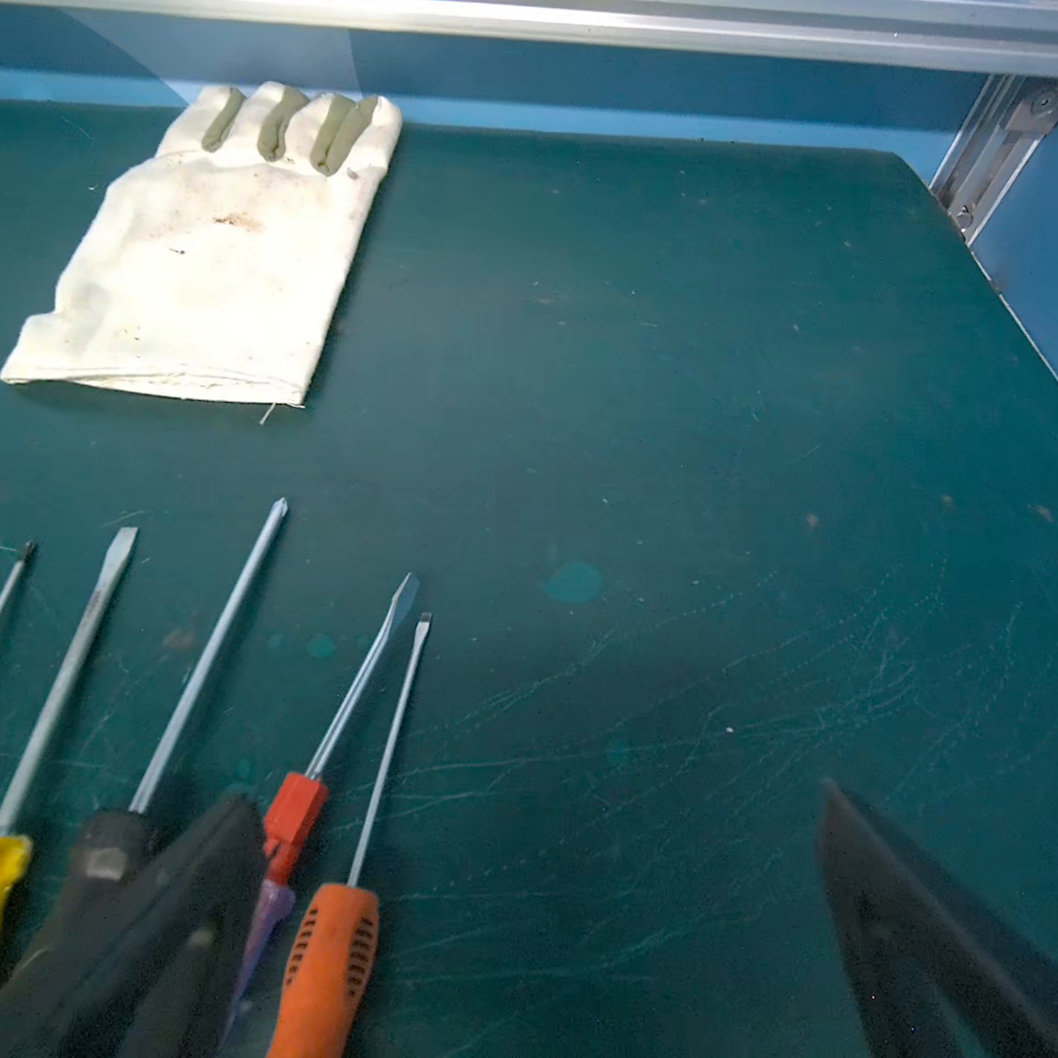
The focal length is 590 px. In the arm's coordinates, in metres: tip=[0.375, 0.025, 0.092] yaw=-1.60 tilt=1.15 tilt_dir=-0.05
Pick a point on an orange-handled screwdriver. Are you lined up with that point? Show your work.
Orange-handled screwdriver: pixel (325, 971)
Going straight down, the gripper lands at: (526, 925)
Gap right in the picture ≈ -0.047 m
Gap up in the picture ≈ -0.011 m
Picture right, in the arm's axes = (cos(yaw), sin(yaw)) = (cos(-1.60), sin(-1.60)) = (-0.029, -1.000)
Picture up, in the arm's axes = (-sin(yaw), cos(yaw)) = (1.000, -0.029)
Move = gap right * picture right + gap up * picture up = -0.047 * (-0.029, -1.000) + (-0.011) * (1.000, -0.029) = (-0.010, 0.047) m
Target = tip + move = (0.375, 0.025) + (-0.010, 0.047) = (0.365, 0.072) m
Distance to move = sqrt((-0.010)^2 + 0.047^2) = 0.048 m
Lined up (within 0.02 m)? 0.048 >= 0.02, so no
